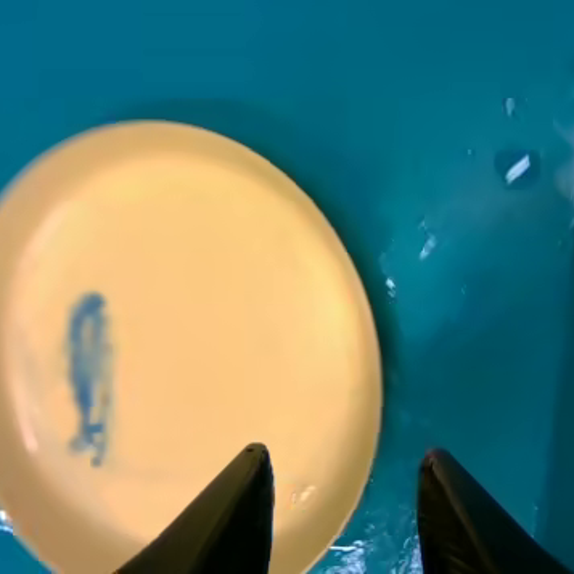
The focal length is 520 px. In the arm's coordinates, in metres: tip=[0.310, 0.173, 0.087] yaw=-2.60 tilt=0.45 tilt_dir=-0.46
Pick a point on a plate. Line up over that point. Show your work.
Plate: at (163, 332)
Going straight down, the gripper lands at: (409, 366)
Error right in the image ≈ -0.100 m
Error up in the image ≈ 0.008 m
Image right, in the arm's axes = (cos(yaw), sin(yaw)) = (cos(-2.60), sin(-2.60)) = (-0.857, -0.516)
Image up, in the arm's axes = (-sin(yaw), cos(yaw)) = (0.516, -0.857)
Move = error right · image right + error up · image up = -0.100 · (-0.857, -0.516) + 0.008 · (0.516, -0.857) = (0.090, 0.045) m
Target = tip + move = (0.310, 0.173) + (0.090, 0.045) = (0.400, 0.218) m
Distance to move = √(0.090² + 0.045²) = 0.101 m
Lined up before the move (within 0.02 m)? 0.101 ≥ 0.02, so no
